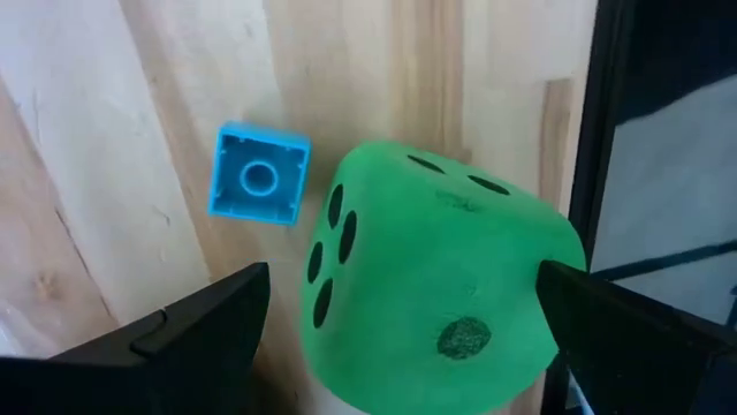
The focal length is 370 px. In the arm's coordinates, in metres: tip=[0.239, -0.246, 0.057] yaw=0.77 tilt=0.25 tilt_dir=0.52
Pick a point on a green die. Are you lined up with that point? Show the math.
Green die: at (432, 283)
Spot straight below the gripper: (406, 276)
Gap right in the picture ≈ 0.004 m
Gap up in the picture ≈ 0.003 m
Picture right, in the arm's axes = (cos(yaw), sin(yaw)) = (cos(0.77), sin(0.77)) = (0.718, 0.696)
Picture up, in the arm's axes = (-sin(yaw), cos(yaw)) = (-0.696, 0.718)
Move = gap right × picture right + gap up × picture up = 0.004 × (0.718, 0.696) + 0.003 × (-0.696, 0.718) = (0.001, 0.005) m
Target = tip + move = (0.239, -0.246) + (0.001, 0.005) = (0.240, -0.241) m
Distance to move = √(0.001² + 0.005²) = 0.005 m
Lined up (within 0.02 m)? 0.005 < 0.02, so yes
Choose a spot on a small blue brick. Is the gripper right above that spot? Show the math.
Small blue brick: at (259, 174)
Spot straight below the gripper: (406, 276)
Gap right in the picture ≈ -0.041 m
Gap up in the picture ≈ 0.020 m
Picture right, in the arm's axes = (cos(yaw), sin(yaw)) = (cos(0.77), sin(0.77)) = (0.718, 0.696)
Picture up, in the arm's axes = (-sin(yaw), cos(yaw)) = (-0.696, 0.718)
Move = gap right × picture right + gap up × picture up = -0.041 × (0.718, 0.696) + 0.020 × (-0.696, 0.718) = (-0.043, -0.014) m
Target = tip + move = (0.239, -0.246) + (-0.043, -0.014) = (0.196, -0.260) m
Distance to move = √((-0.043)² + (-0.014)²) = 0.045 m
Lined up (within 0.02 m)? 0.045 ≥ 0.02, so no
